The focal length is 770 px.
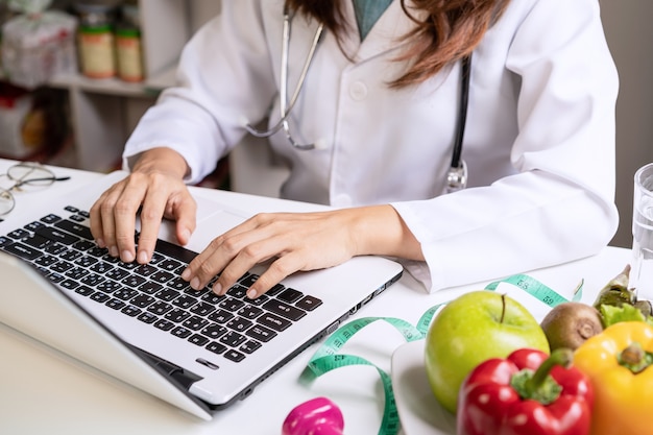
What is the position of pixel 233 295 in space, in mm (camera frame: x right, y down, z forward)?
(-101, 85, 837)

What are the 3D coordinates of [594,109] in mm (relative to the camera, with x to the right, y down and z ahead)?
(348, -141, 1007)

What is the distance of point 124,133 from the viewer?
8.35ft

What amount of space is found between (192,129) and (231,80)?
0.44ft

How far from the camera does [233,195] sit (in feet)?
3.72

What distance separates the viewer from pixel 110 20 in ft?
7.25

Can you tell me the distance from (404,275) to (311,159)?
1.49 feet

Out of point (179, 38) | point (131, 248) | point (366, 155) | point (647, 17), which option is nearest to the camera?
point (131, 248)

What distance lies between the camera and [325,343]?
0.78 meters

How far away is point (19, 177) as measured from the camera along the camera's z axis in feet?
3.94

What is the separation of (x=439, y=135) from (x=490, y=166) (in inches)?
4.5

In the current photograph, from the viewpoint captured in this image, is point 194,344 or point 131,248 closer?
point 194,344

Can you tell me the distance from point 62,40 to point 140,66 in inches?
10.0

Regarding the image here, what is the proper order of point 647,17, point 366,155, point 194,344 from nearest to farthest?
point 194,344 < point 366,155 < point 647,17

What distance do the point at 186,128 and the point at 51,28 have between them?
43.8 inches

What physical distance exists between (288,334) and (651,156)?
1.29m

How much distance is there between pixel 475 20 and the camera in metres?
1.09

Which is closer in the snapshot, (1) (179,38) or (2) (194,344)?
(2) (194,344)

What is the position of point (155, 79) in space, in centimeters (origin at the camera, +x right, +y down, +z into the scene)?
(-47, -38, 213)

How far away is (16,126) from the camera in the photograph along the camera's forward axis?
2377 millimetres

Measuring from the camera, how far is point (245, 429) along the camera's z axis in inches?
27.0

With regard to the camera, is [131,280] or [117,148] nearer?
[131,280]

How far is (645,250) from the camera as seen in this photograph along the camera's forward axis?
850 millimetres
